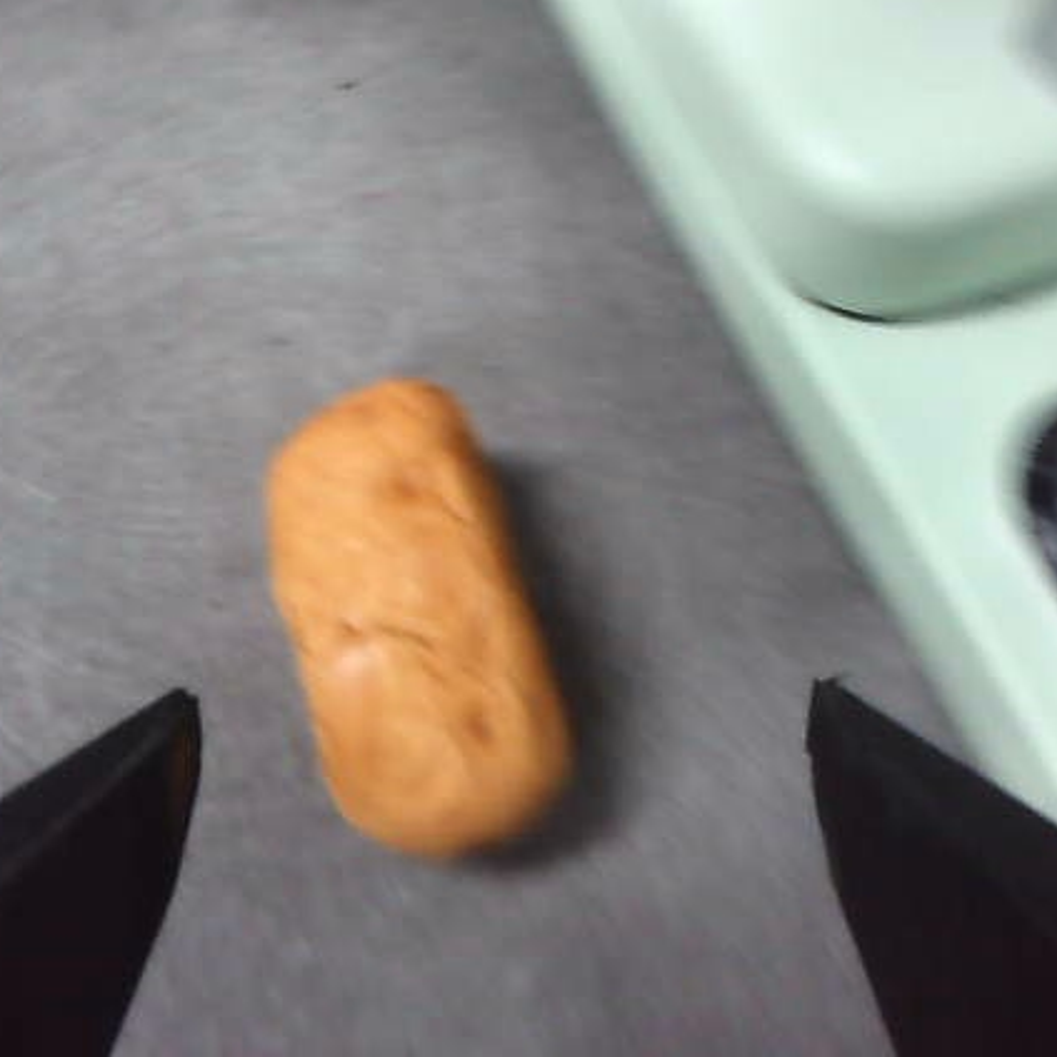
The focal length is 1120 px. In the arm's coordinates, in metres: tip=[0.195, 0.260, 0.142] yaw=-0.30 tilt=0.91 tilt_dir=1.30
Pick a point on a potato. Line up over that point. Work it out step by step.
Potato: pixel (418, 615)
Going straight down, the gripper lands at: (523, 913)
Offset right in the picture ≈ -0.018 m
Offset up in the picture ≈ 0.042 m
Picture right, in the arm's axes = (cos(yaw), sin(yaw)) = (cos(-0.30), sin(-0.30)) = (0.955, -0.296)
Picture up, in the arm's axes = (-sin(yaw), cos(yaw)) = (0.296, 0.955)
Move = offset right × picture right + offset up × picture up = -0.018 × (0.955, -0.296) + 0.042 × (0.296, 0.955) = (-0.005, 0.045) m
New position = tip + move = (0.195, 0.260) + (-0.005, 0.045) = (0.190, 0.305) m
Length of the move = √((-0.005)² + 0.045²) = 0.045 m
Lined up before the move (within 0.02 m)? 0.045 ≥ 0.02, so no
